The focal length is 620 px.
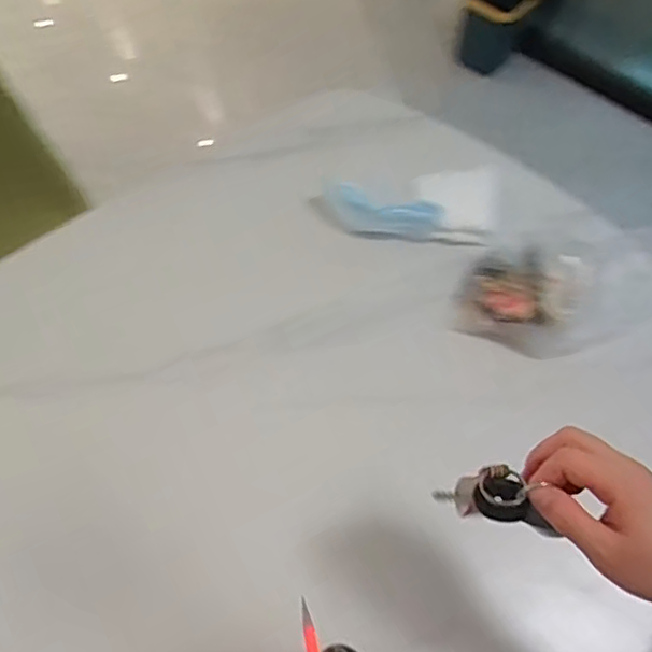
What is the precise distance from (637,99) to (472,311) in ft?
7.05

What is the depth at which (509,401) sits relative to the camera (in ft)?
2.30

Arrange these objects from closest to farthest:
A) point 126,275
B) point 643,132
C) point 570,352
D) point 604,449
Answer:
point 604,449, point 570,352, point 126,275, point 643,132

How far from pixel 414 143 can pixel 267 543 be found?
1.979 feet

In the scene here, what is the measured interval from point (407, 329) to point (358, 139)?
0.32m

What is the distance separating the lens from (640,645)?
57.3 centimetres

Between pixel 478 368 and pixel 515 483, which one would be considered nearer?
pixel 515 483

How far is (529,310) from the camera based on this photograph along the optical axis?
681 millimetres

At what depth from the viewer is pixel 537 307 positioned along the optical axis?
0.68 meters

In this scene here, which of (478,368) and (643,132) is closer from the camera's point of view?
(478,368)

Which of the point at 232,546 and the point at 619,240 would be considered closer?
the point at 232,546

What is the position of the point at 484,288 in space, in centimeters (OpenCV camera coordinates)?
(18.2, -4.3, 71.1)

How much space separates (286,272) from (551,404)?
0.34 metres

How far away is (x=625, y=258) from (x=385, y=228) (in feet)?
1.05

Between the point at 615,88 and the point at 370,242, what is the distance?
2104 mm

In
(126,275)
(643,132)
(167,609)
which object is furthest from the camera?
(643,132)

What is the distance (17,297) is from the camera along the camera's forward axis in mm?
728

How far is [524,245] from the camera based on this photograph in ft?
2.42

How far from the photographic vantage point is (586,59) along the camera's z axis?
8.024 feet

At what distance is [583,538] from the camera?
373 mm

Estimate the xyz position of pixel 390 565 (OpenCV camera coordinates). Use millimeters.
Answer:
(60, 224, 579)

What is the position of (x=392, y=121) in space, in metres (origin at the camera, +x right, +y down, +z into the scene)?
(0.097, -0.302, 0.911)

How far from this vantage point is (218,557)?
54.6 centimetres
